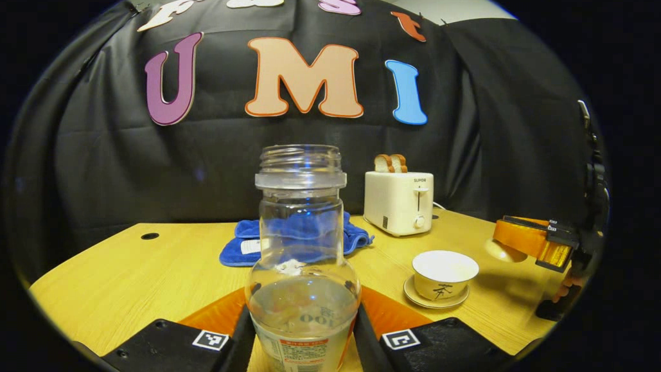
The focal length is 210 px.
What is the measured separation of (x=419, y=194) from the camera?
43.6cm

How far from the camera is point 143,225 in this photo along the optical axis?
419mm

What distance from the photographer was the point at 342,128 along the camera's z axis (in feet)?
1.91

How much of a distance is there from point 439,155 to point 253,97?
669mm

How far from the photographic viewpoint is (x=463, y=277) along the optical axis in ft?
0.53

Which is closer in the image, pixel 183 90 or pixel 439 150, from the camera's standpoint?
pixel 183 90

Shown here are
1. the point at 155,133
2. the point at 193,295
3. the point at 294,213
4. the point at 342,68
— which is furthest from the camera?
the point at 342,68

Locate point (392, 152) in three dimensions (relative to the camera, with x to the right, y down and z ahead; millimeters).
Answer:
(203, -124, 644)

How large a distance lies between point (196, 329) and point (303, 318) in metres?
0.05

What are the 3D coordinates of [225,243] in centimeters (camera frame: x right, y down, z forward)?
(-22.1, 14.0, 38.0)

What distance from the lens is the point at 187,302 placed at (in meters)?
0.17

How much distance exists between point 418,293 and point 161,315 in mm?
306

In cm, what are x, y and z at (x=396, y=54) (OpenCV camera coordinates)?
(27.2, -57.3, 61.2)

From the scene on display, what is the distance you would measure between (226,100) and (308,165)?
0.54 meters

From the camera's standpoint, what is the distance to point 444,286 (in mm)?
164

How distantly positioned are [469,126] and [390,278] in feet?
2.76

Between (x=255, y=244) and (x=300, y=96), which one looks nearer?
(x=255, y=244)

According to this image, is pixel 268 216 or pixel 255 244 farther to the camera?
pixel 255 244

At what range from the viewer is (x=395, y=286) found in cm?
24.3

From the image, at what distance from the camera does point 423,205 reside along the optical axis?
1.446ft

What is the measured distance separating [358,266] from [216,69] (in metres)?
0.66

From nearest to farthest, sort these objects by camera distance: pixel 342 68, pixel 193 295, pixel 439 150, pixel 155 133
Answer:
pixel 193 295 < pixel 155 133 < pixel 342 68 < pixel 439 150

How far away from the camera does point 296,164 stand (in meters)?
0.08
